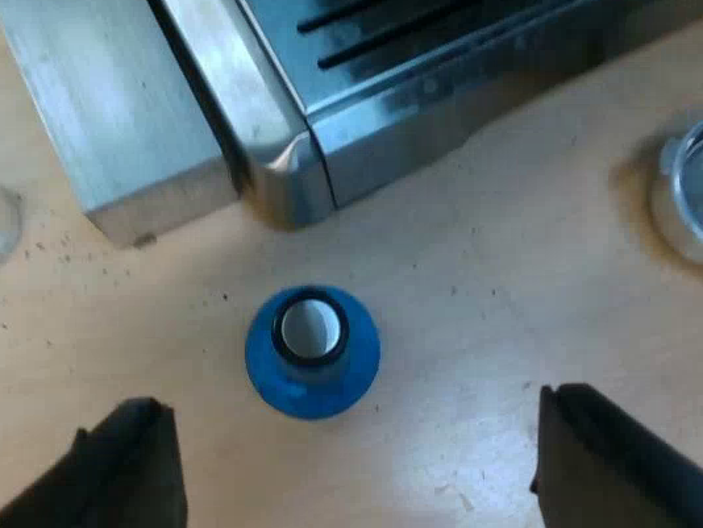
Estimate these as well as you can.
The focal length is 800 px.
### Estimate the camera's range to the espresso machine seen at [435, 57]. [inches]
Looks like 11.0 in.

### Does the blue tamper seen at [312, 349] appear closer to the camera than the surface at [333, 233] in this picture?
Yes

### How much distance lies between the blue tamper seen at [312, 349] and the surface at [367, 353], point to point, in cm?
Best guess: 5.8 cm.

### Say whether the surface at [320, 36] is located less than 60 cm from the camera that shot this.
Yes

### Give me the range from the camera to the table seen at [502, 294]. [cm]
Its depth is about 31.7 cm.

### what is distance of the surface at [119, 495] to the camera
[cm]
Around 9.1 cm.

